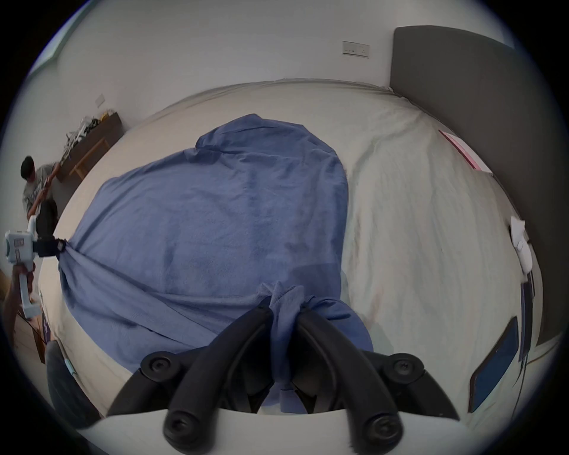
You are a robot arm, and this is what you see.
(1) Range to the surface at 289,335?
Solution: 0.081 m.
(2) For my depth test, please say which of the surface at 237,161 and the surface at 223,216 is the farther object.
Solution: The surface at 237,161 is further.
(3) Let me know the depth of the surface at 331,345.
Solution: 0.056 m, roughly.
(4) How big is the depth gap between the surface at 197,176 and the surface at 173,299?
Solution: 0.103 m more distance.
(5) How far apart are the surface at 173,299 and the surface at 223,216 in real space, point to point?
Solution: 0.108 m or so.
(6) please estimate depth for the surface at 359,315
Solution: Looks like 0.122 m.
